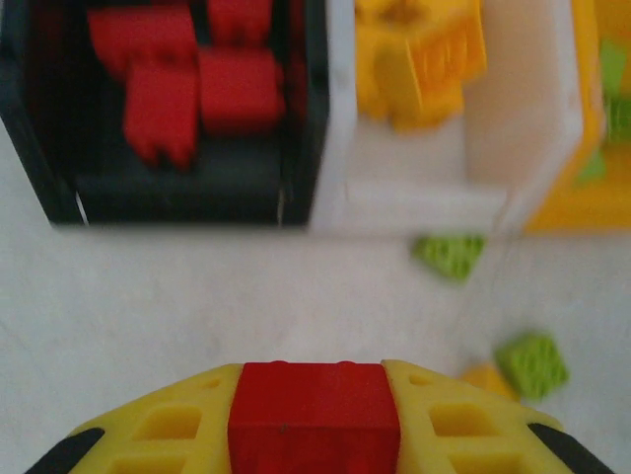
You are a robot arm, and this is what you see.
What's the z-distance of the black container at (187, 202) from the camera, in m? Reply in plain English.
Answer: Looking through the camera, the black container at (187, 202) is about 0.179 m away.
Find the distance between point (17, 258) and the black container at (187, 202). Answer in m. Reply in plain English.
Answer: The 3D distance between point (17, 258) and the black container at (187, 202) comes to 0.101 m.
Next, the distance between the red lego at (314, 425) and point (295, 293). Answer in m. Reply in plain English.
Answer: Measured point to point, the red lego at (314, 425) and point (295, 293) are 0.160 m apart.
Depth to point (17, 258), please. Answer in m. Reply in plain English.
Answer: Along the camera's viewing axis, point (17, 258) is 0.199 m out.
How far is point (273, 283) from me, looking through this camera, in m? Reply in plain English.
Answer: Point (273, 283) appears at a camera distance of 0.222 m.
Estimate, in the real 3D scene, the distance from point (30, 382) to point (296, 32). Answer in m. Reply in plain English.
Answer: The 3D distance between point (30, 382) and point (296, 32) comes to 0.215 m.
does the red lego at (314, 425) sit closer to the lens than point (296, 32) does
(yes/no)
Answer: Yes.
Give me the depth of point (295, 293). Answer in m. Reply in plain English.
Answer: Judging by eye, point (295, 293) is 0.224 m from the camera.
